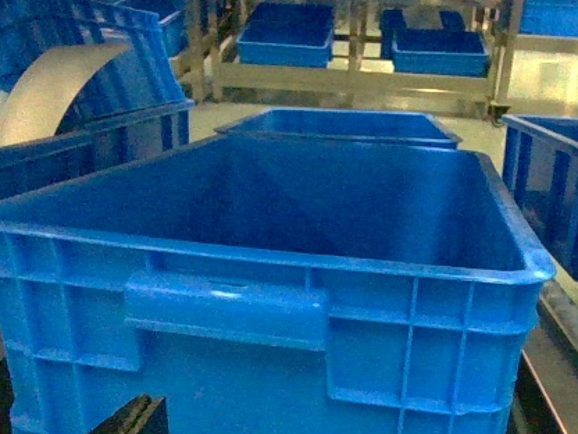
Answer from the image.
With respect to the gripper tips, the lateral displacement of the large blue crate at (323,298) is 0.022 meters left.
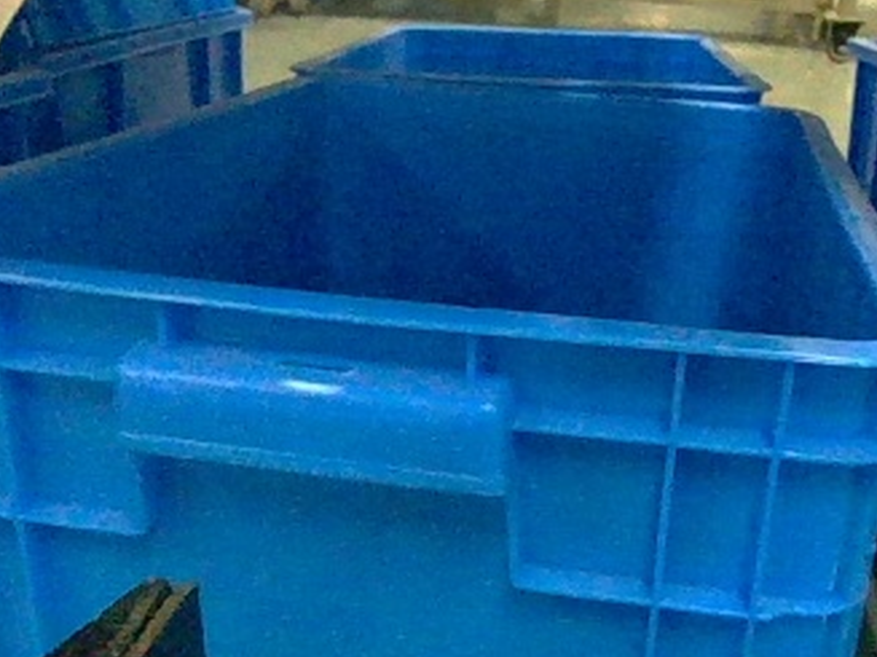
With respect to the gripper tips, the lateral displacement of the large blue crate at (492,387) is 0.025 meters left.
